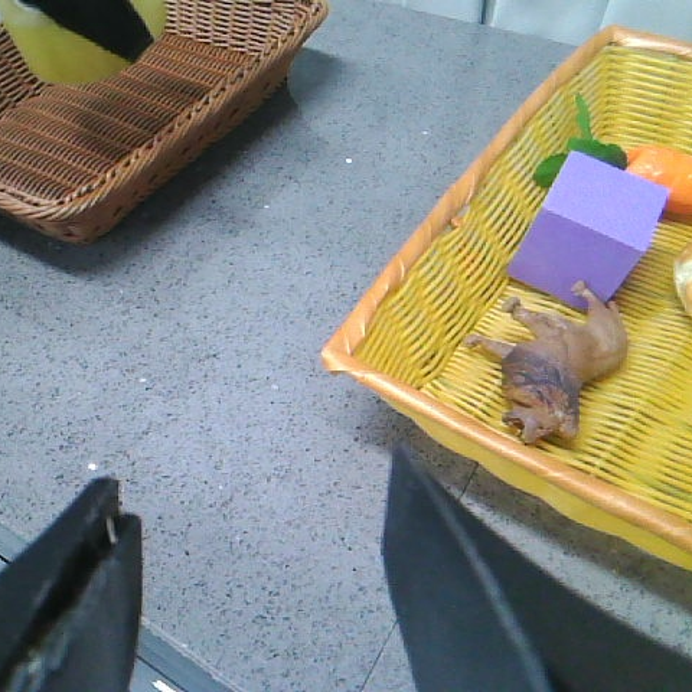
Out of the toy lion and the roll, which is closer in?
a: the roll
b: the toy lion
b: the toy lion
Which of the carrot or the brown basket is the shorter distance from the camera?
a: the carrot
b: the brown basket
a: the carrot
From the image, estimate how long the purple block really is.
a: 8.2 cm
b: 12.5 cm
a: 8.2 cm
